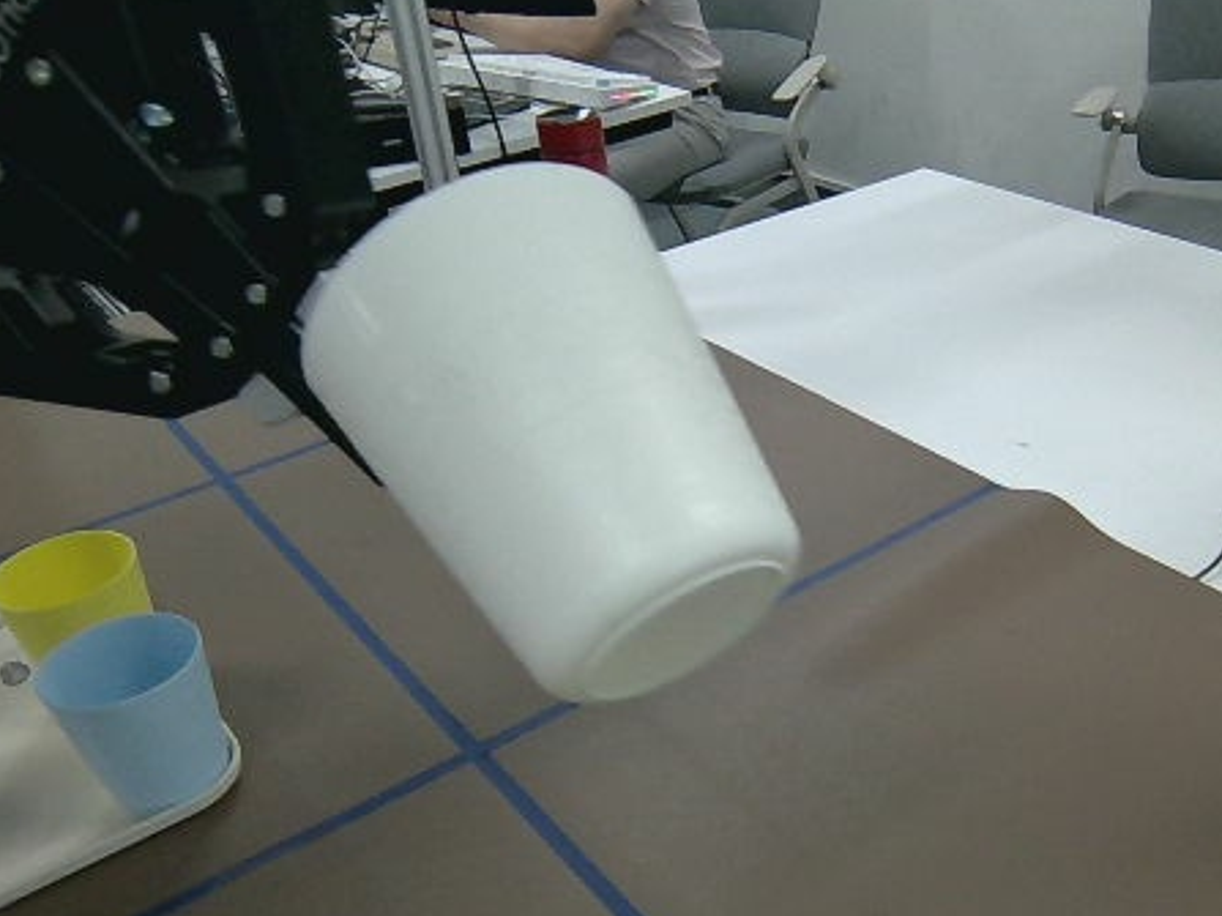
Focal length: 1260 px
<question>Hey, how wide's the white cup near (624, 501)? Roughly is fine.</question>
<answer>~8 cm</answer>
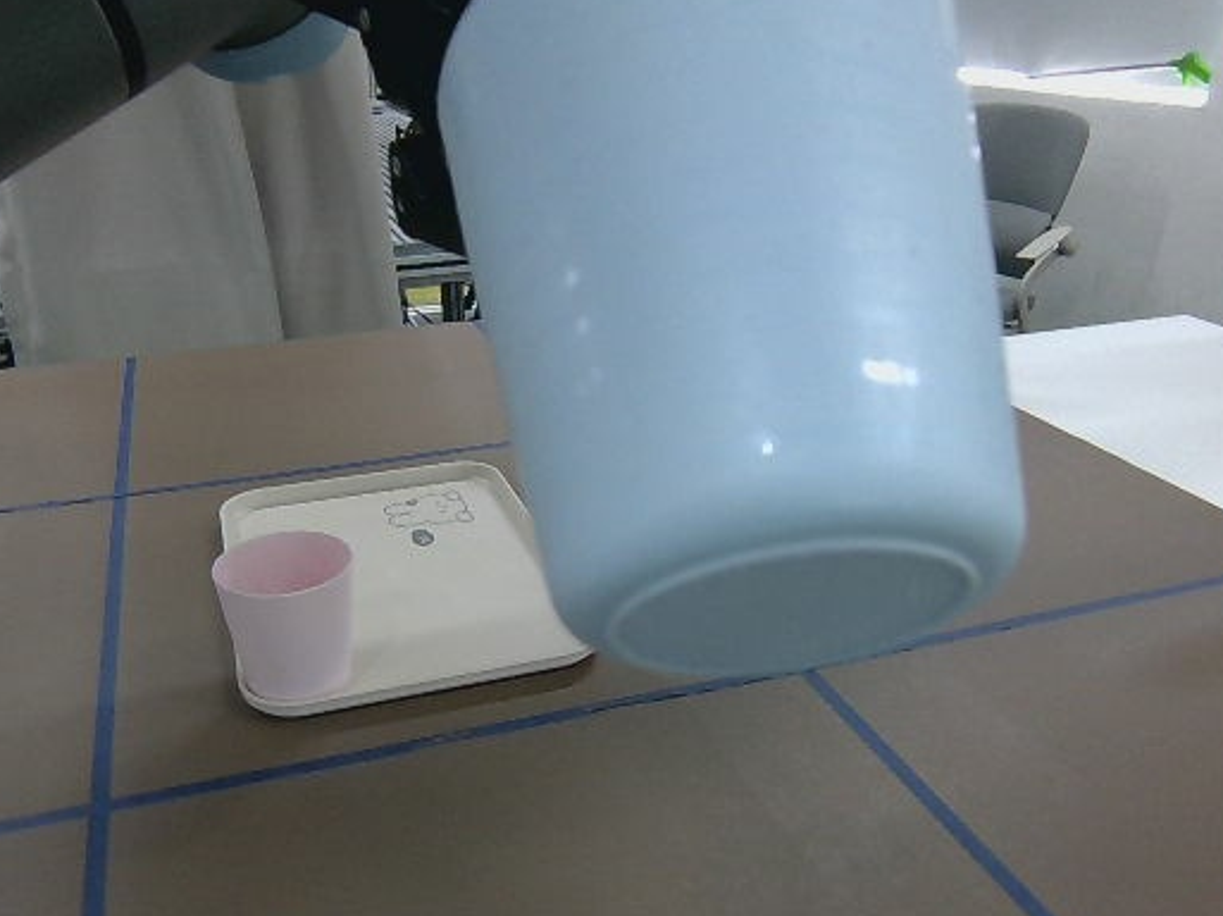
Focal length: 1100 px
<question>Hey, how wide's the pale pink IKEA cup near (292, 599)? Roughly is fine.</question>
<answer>~7 cm</answer>
